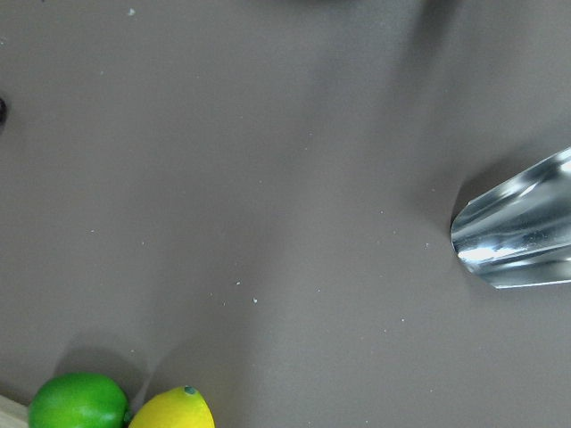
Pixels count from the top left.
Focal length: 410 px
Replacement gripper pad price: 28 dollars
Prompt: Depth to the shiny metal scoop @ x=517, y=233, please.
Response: 0.311 m.

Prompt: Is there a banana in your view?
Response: No, there is no banana in view.

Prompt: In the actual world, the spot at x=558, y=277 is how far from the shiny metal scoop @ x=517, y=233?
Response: 0.044 m.

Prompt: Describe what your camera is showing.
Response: A grey surface with a shiny curved metal object at the right edge, a green and a yellow fruit-like object at the bottom left, and small bits of dark objects at the left and top edges.

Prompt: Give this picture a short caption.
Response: Fruit-like objects and shiny metal on grey

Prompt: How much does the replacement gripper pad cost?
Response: The replacement gripper pad costs 28 dollars.

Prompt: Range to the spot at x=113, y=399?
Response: 0.306 m.

